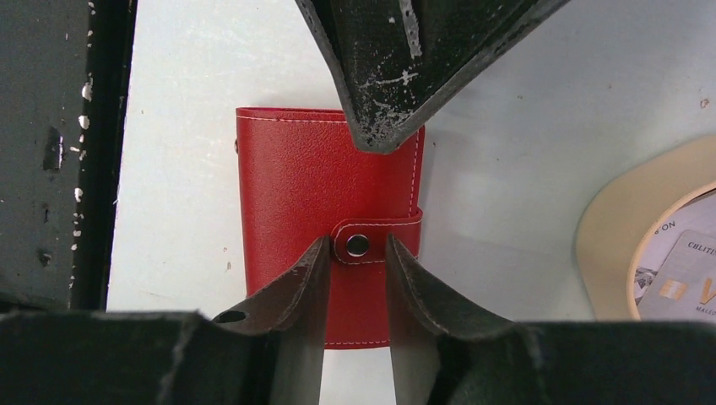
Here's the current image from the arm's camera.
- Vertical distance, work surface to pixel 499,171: 0.00 m
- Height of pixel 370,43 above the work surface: 0.07 m
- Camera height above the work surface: 0.16 m
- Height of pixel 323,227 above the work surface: 0.03 m
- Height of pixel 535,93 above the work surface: 0.00 m
